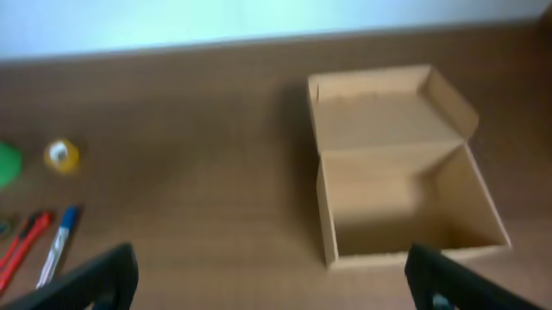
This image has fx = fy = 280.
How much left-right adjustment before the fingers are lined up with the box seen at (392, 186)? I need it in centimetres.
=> 19 cm to the right.
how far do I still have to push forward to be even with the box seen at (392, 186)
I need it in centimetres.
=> 32 cm.
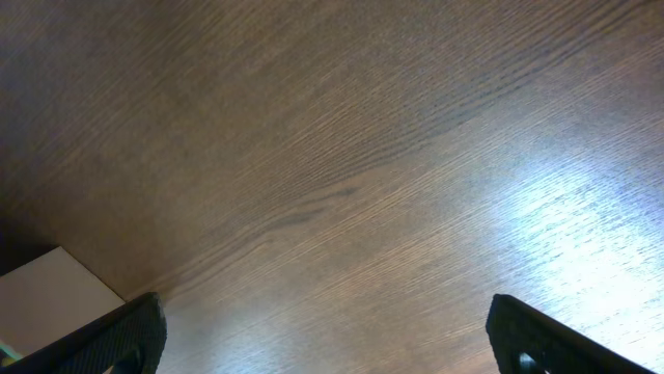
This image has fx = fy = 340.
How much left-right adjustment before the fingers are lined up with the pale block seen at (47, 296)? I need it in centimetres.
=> 27 cm to the left.
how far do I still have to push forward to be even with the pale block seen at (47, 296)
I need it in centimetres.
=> 17 cm.
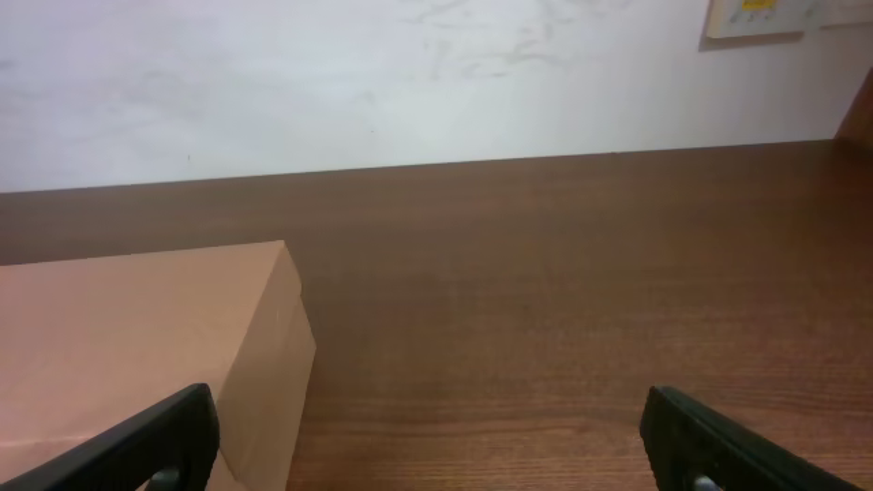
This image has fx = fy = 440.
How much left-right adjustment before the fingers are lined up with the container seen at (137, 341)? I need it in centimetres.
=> 14 cm to the left.
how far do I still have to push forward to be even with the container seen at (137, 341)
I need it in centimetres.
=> 10 cm.
